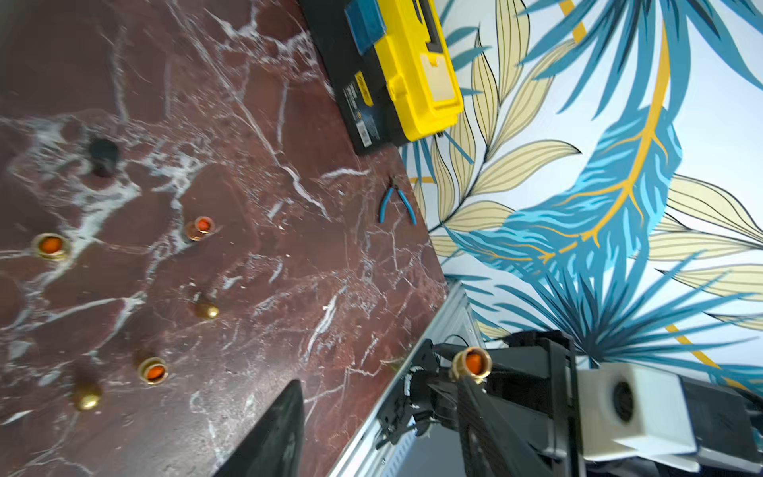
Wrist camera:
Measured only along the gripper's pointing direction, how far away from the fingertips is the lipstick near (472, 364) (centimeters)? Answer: Around 5.0 cm
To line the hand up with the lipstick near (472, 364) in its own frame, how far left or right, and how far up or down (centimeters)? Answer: Right 5.6 cm and down 5.0 cm
